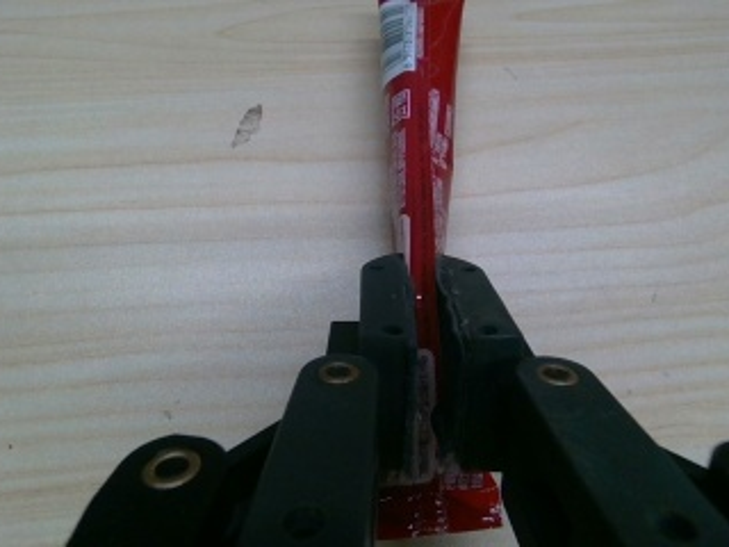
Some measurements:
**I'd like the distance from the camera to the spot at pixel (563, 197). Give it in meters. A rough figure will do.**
0.14 m

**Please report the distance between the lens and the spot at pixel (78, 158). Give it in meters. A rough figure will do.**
0.14 m

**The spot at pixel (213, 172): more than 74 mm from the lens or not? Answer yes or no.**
yes

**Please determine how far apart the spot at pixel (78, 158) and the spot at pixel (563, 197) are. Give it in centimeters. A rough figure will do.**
14 cm

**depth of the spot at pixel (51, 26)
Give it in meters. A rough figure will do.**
0.16 m

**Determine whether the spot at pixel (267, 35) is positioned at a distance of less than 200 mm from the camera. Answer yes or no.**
yes

